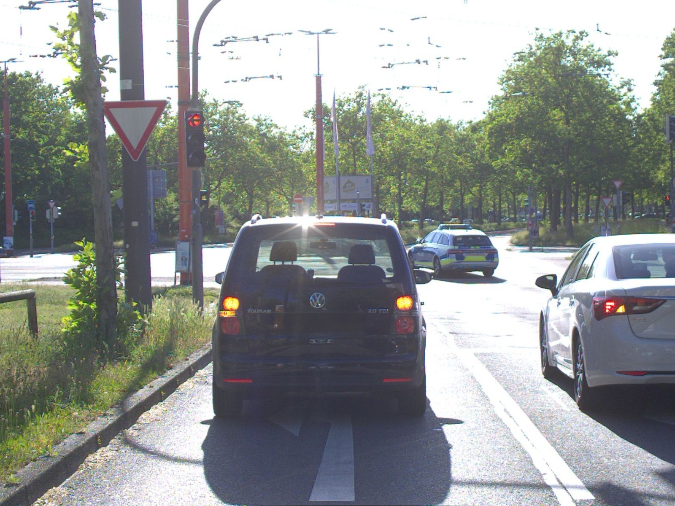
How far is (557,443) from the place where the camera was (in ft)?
33.6

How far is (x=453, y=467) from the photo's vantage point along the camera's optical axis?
931cm

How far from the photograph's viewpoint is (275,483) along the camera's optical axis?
877 cm

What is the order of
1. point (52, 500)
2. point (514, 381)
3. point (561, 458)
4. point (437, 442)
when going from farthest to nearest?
point (514, 381) → point (437, 442) → point (561, 458) → point (52, 500)

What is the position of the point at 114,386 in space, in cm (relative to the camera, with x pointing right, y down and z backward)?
(-185, 110, -1203)

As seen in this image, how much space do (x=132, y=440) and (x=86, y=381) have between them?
2140mm

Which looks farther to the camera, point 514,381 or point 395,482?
point 514,381

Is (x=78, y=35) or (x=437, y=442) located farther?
(x=78, y=35)

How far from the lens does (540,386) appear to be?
1405 centimetres

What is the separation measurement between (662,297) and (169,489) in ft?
14.9

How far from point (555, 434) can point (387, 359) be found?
1382 millimetres

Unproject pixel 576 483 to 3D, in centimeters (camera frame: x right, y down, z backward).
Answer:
(145, 139, -874)

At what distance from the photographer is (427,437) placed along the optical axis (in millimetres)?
10706

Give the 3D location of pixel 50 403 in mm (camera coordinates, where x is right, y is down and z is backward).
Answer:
(-2119, 1104, -10716)

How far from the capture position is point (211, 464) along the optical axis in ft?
31.0

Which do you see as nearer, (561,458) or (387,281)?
(561,458)

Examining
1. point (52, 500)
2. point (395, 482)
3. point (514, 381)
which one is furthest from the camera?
point (514, 381)

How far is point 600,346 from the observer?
11.7 m

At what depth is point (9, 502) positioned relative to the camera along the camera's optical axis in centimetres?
747

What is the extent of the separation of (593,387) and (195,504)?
15.8 ft

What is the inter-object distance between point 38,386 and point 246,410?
1645 millimetres

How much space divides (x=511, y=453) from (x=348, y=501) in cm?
196

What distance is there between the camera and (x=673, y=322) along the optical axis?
11.2 meters
